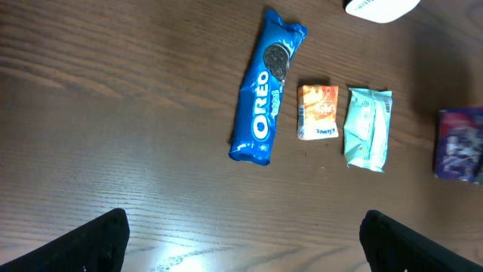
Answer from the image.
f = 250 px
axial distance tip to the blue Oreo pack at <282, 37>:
26.1 cm.
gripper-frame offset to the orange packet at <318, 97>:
Right 10.1 cm, down 2.5 cm, forward 25.0 cm.
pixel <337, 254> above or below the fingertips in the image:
Below.
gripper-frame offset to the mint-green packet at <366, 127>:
Right 18.1 cm, down 7.4 cm, forward 25.9 cm.
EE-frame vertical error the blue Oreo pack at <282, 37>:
Up 4.9 cm.
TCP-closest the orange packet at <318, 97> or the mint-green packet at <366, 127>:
The orange packet.
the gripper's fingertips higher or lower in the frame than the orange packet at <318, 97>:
Lower.
